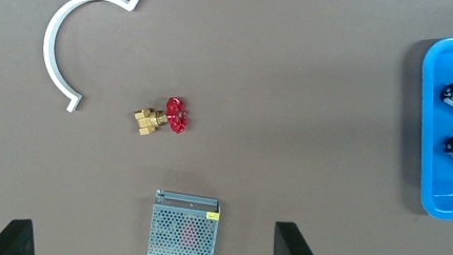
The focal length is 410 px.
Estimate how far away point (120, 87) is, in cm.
61.7
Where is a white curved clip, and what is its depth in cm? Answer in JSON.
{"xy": [53, 27], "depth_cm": 58.7}
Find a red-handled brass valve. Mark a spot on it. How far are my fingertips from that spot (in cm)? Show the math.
Where the fingertips would meet: at (153, 244), depth ≈ 16.4 cm
Red-handled brass valve: at (149, 117), depth ≈ 59.7 cm
Ahead = object depth − fingertip depth = 59.7 − 16.4 = 43.3 cm
Right of the fingertips ≈ -3.4 cm
Down from the fingertips ≈ -2.2 cm
Distance = √(ahead² + right² + down²) = √(43.3² + (-3.4)² + (-2.2)²) = 43.5 cm
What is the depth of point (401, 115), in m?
0.60
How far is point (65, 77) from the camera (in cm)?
61.9
